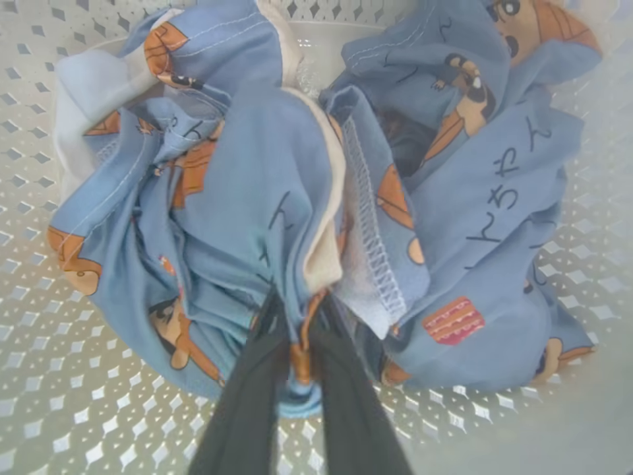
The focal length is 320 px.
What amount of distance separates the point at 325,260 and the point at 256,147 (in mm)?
41

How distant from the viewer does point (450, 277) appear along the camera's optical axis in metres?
0.116

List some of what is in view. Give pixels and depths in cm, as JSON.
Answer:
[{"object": "clothes", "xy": [230, 198], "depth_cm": 10.4}]

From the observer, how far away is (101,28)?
0.480 ft

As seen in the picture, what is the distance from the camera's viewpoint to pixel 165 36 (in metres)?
0.146

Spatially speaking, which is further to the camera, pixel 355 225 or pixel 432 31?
pixel 432 31

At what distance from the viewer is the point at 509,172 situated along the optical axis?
0.109 m

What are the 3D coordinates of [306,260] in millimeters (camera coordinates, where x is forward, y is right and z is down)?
(89, -3, 7)

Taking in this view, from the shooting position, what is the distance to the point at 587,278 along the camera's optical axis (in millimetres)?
151

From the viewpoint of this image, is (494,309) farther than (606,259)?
No

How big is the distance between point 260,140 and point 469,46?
97 mm

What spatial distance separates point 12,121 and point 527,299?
0.729 feet

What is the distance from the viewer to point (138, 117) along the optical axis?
14.8cm

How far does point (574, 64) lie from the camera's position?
13.7cm

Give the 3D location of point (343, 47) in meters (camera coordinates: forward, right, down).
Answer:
(0.179, 0.015, -0.103)

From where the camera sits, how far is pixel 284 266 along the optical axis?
0.090m

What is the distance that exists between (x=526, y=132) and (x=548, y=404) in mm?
110
